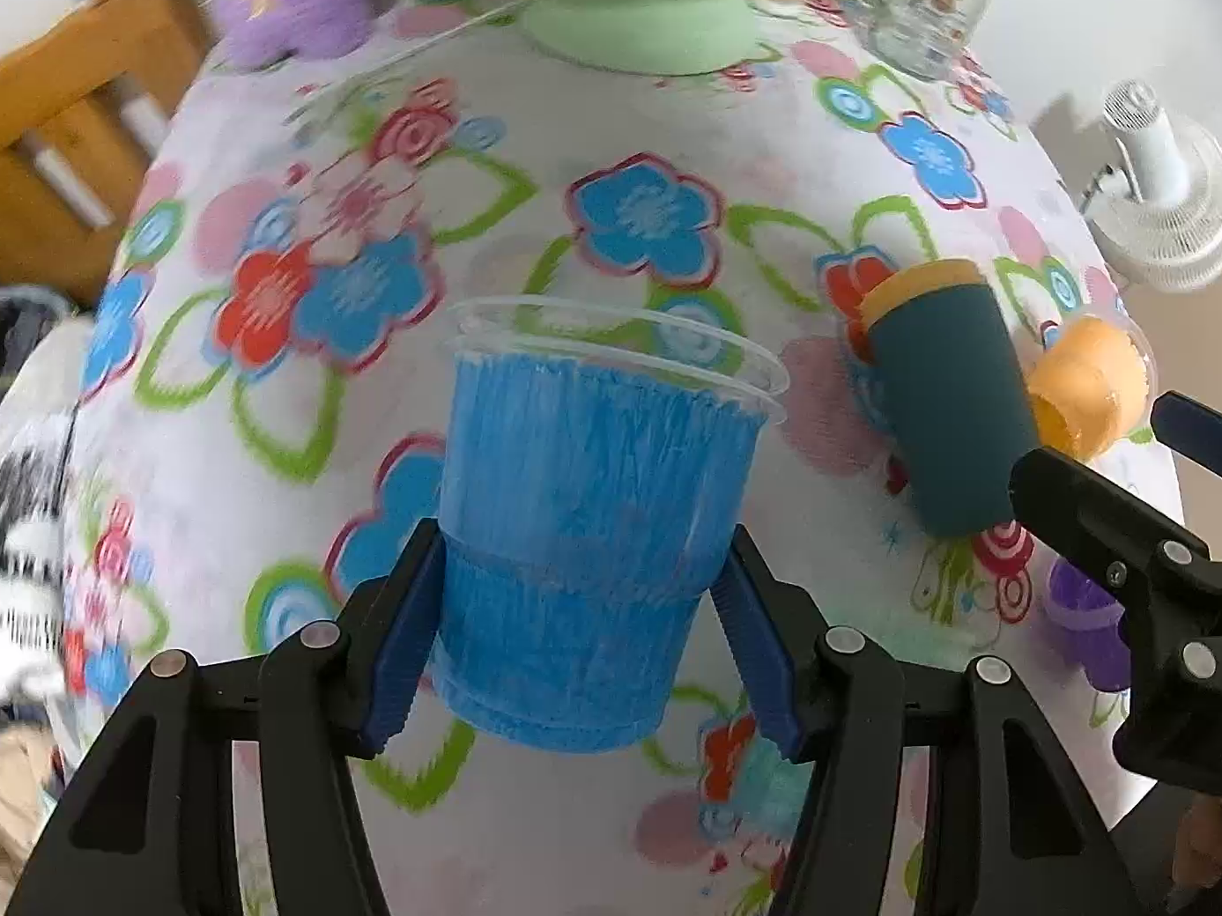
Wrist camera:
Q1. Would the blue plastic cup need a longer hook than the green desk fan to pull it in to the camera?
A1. No.

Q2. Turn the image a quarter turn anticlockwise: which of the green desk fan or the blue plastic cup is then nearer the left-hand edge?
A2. The green desk fan.

